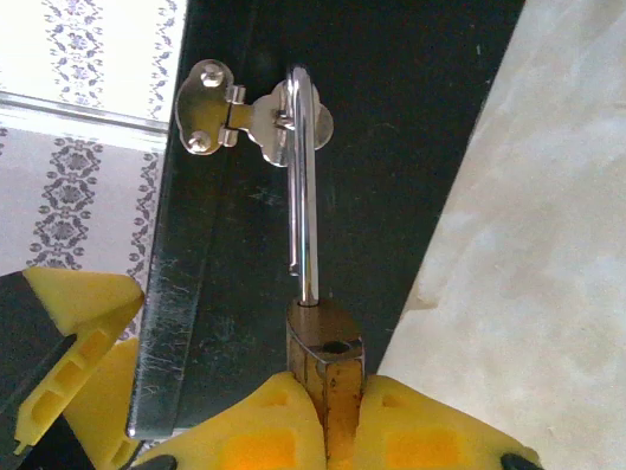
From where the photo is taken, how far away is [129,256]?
2.346 ft

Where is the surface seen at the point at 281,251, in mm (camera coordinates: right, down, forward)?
(-9, 5, 140)

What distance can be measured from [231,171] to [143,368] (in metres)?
0.07

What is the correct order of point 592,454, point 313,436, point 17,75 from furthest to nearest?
1. point 17,75
2. point 592,454
3. point 313,436

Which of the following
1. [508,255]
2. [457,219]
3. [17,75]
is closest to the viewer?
[508,255]

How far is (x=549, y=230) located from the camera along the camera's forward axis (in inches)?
4.25

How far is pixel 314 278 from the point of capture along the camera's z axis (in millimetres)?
100

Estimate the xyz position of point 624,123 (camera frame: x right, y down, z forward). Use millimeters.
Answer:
(64, -23, 93)

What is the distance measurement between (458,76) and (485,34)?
13 millimetres

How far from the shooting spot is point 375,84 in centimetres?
12.5

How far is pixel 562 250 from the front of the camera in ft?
0.34

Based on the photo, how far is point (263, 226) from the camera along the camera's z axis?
0.441 ft

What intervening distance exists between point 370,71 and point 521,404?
9.2cm

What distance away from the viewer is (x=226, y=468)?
0.225 feet

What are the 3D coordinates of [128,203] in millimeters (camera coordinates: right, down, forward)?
(-294, -51, 746)

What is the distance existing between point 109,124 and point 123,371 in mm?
638

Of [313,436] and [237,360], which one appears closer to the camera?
[313,436]

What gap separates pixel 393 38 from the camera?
0.12 meters

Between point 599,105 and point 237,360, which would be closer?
point 599,105

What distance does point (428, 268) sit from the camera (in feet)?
0.50

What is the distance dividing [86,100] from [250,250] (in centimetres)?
71.5

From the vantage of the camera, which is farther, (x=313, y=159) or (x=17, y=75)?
(x=17, y=75)

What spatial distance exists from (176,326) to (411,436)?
90 mm
